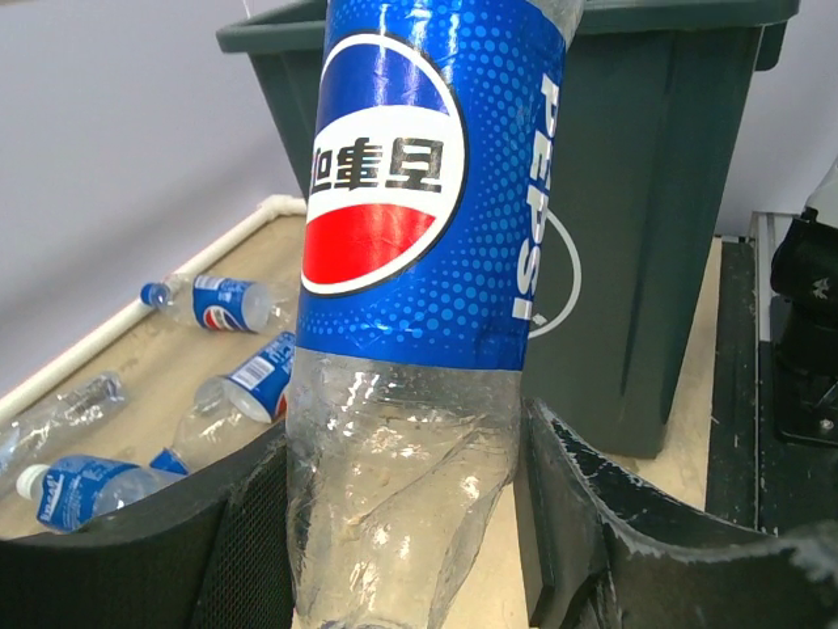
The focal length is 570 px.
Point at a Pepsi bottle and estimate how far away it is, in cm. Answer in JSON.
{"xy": [435, 130], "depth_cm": 11.0}
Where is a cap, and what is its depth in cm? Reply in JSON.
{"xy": [34, 471], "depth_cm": 48.4}
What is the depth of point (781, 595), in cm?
4.1
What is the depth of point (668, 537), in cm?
6.4
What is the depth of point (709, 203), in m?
0.30
